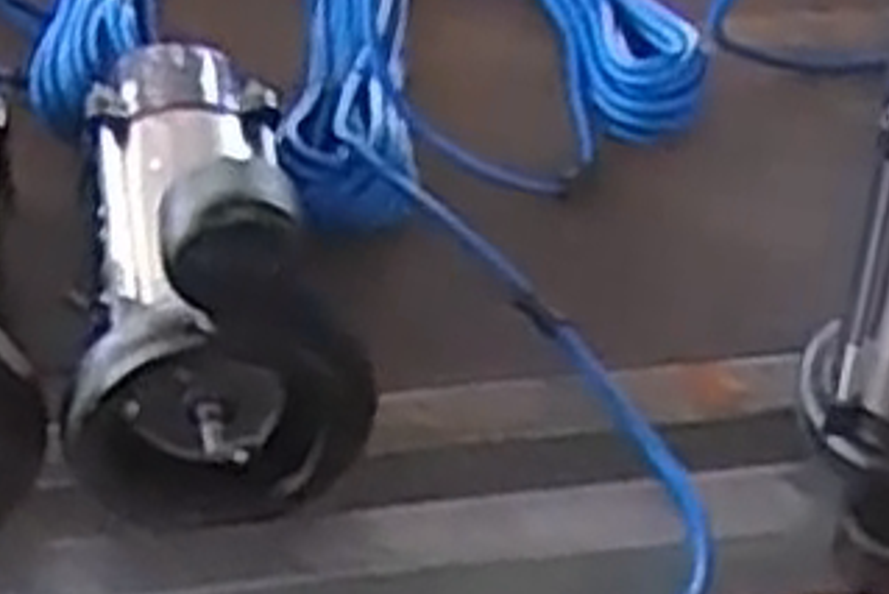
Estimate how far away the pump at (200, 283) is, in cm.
82.1
